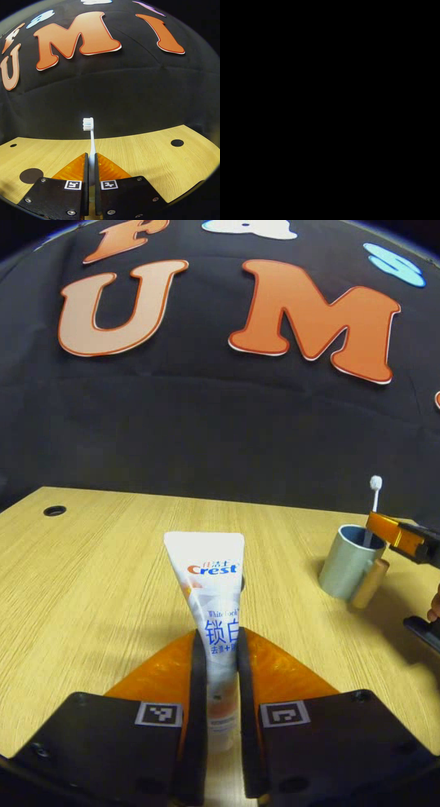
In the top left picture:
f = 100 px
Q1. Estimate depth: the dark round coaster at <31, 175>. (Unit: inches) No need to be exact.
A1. Depth: 6 inches.

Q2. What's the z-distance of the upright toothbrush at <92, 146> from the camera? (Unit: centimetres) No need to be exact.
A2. Roughly 15 centimetres.

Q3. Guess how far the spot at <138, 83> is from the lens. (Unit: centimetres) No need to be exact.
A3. 33 centimetres or so.

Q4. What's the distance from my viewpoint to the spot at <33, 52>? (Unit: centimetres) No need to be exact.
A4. I'd estimate 27 centimetres.

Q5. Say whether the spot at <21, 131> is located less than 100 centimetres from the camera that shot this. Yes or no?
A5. Yes.

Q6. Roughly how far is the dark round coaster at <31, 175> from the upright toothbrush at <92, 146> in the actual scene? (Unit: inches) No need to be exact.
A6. Around 10 inches.

